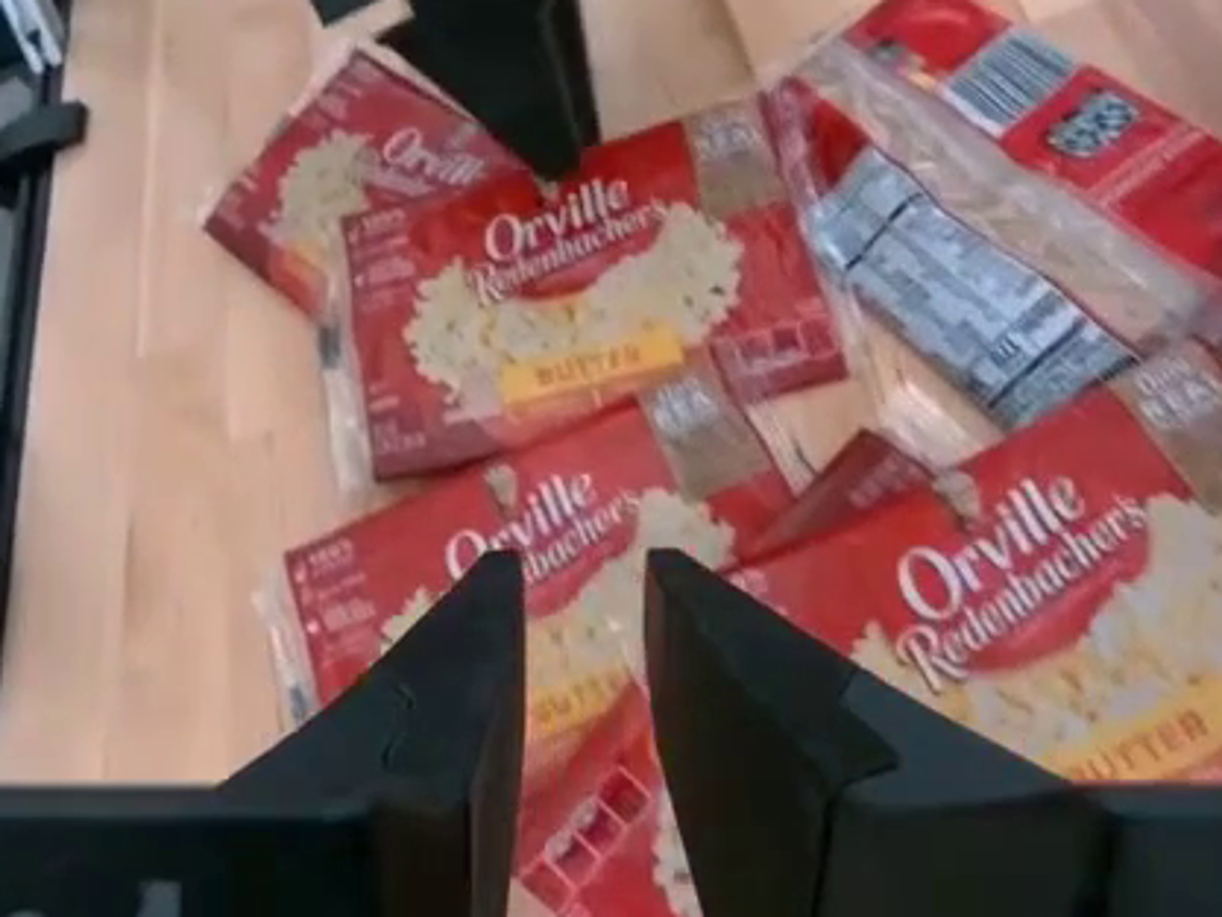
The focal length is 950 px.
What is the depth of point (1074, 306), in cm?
26.9
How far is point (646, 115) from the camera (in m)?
0.37
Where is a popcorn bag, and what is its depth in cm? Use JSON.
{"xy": [546, 294], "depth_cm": 32.5}
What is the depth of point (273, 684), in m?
0.32
